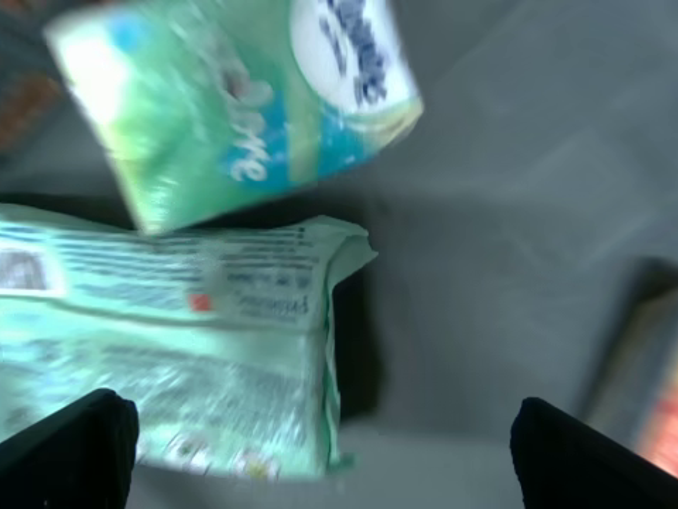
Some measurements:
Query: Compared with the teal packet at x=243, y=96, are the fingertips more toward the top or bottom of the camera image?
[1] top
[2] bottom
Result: [2] bottom
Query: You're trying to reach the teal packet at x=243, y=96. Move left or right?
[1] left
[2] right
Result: [1] left
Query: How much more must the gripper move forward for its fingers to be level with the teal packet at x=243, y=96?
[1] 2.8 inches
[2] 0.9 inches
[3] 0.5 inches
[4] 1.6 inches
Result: [4] 1.6 inches
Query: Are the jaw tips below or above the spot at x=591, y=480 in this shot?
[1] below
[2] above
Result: [2] above
